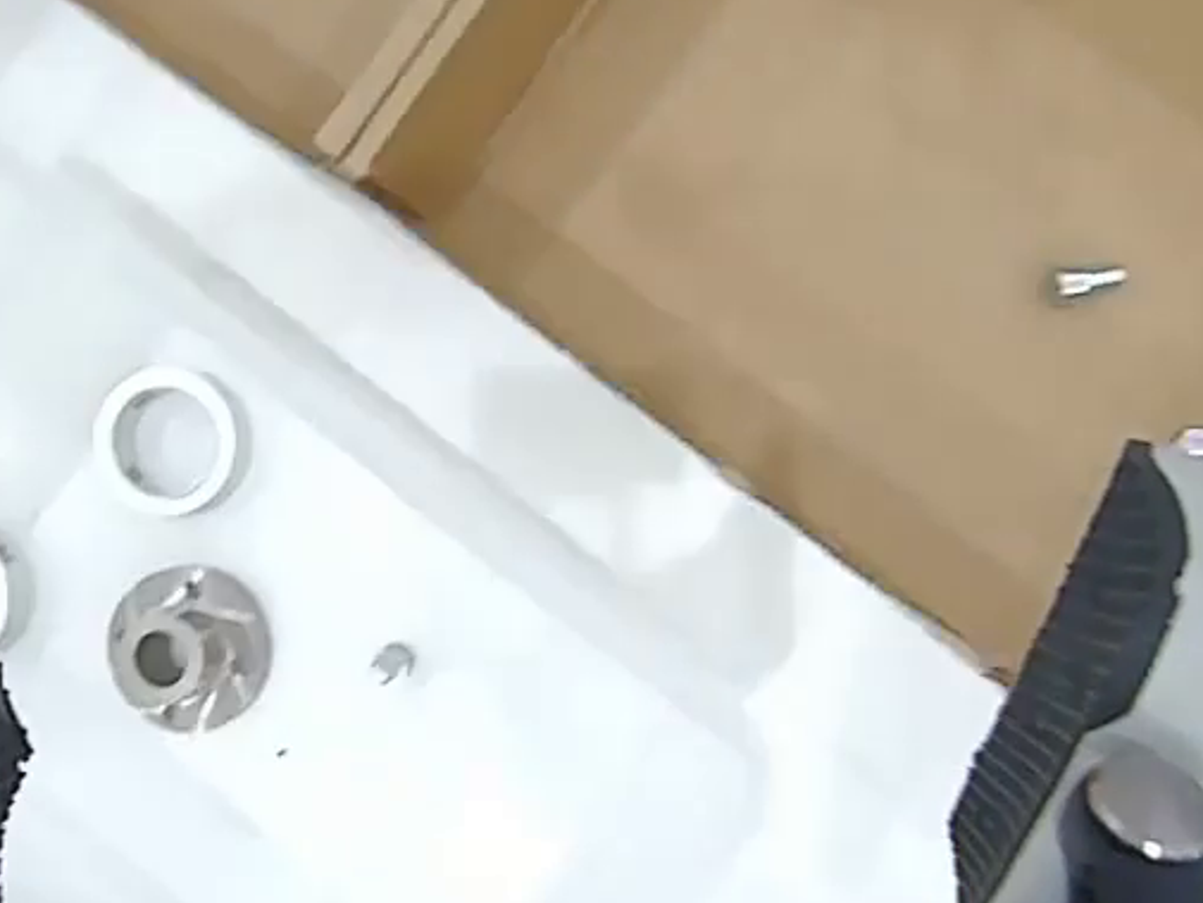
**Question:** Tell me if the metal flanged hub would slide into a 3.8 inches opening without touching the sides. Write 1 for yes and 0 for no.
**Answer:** 1

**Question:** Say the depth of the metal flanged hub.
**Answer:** 14.5 inches

